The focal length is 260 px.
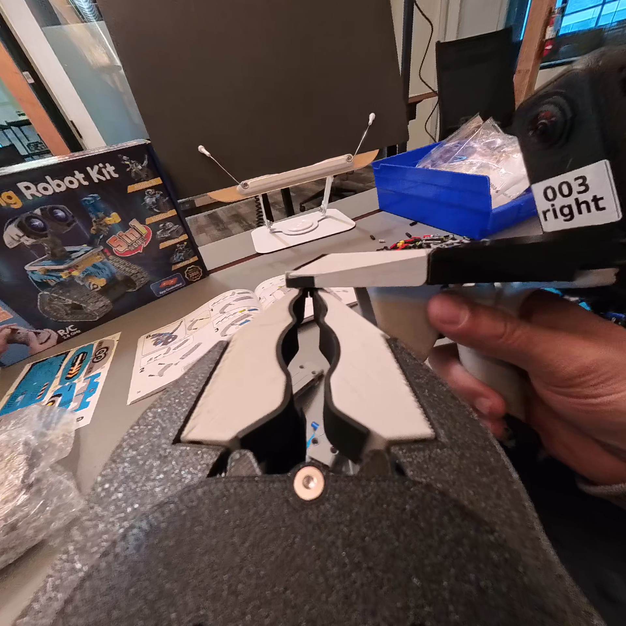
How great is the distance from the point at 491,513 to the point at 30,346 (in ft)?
1.87

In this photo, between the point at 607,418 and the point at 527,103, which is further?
the point at 527,103

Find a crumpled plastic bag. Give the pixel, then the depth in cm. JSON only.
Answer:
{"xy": [30, 474], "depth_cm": 20.3}

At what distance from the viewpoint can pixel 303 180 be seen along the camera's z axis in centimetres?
47.0

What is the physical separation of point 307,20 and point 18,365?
69.5cm

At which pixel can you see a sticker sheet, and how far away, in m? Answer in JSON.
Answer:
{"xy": [61, 382], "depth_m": 0.340}

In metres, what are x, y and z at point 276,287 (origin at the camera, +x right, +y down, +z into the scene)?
(-0.056, -0.039, 0.400)

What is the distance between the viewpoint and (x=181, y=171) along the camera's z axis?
43.8cm

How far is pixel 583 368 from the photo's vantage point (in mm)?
105

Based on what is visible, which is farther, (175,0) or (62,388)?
(175,0)

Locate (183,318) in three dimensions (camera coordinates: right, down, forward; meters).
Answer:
(-0.195, 0.008, 0.396)

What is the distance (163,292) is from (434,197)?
1.674 feet

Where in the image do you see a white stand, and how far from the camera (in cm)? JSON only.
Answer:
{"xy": [301, 230], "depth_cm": 58.9}

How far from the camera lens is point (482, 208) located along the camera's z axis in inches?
15.39

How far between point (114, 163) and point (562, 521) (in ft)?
1.81

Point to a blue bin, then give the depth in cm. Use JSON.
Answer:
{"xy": [447, 200], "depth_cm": 43.9}

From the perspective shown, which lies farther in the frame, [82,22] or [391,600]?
[82,22]

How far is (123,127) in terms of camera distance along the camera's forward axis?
3.00 meters

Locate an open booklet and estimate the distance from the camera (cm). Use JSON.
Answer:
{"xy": [203, 335], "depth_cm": 34.5}

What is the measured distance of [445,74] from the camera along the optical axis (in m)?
1.27

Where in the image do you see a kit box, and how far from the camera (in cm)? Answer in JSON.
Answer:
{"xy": [91, 244], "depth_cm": 37.8}

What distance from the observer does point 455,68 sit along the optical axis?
4.200 feet

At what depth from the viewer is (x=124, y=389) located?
1.019 feet
